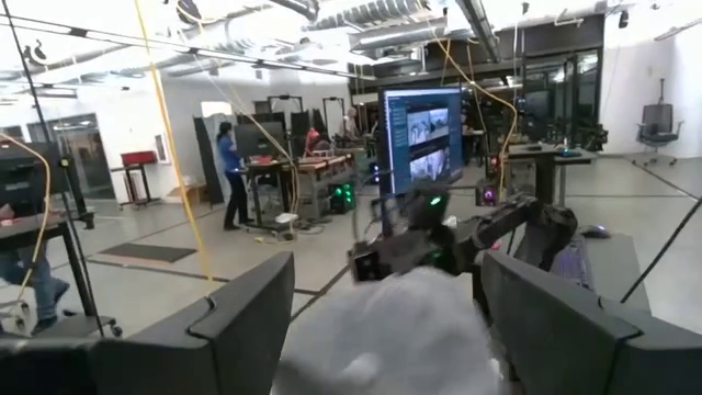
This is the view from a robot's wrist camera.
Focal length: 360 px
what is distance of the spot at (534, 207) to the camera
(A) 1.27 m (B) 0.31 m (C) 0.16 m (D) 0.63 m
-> (D)
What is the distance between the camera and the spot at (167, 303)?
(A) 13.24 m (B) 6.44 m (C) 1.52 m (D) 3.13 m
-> (D)
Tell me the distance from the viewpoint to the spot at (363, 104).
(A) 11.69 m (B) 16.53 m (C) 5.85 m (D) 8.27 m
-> (C)
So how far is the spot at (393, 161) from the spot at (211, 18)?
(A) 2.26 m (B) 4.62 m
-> (B)
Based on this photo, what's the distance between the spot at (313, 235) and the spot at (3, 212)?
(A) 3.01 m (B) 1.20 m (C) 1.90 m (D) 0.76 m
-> (A)
